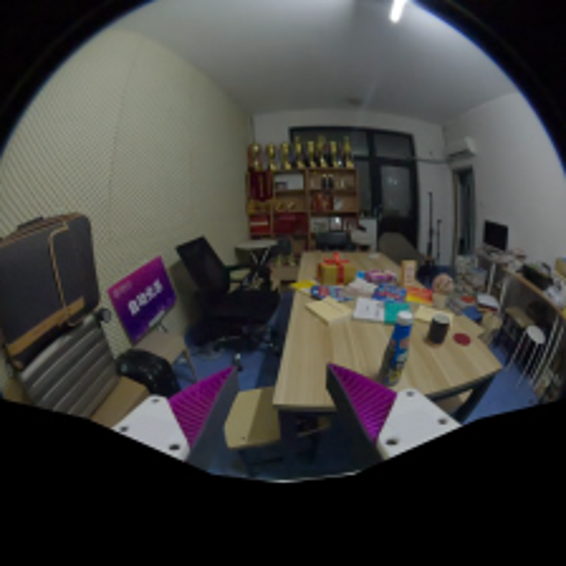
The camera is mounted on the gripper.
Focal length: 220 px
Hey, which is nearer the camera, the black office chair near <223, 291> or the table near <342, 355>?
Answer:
The closer one is the table.
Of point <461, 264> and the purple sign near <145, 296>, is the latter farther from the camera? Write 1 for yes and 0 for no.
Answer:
0
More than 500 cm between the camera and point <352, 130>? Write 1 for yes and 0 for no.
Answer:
0
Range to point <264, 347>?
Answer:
Approximately 187.4 cm.
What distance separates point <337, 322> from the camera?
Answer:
Roughly 91.0 cm.
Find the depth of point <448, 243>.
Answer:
Around 347.2 cm.
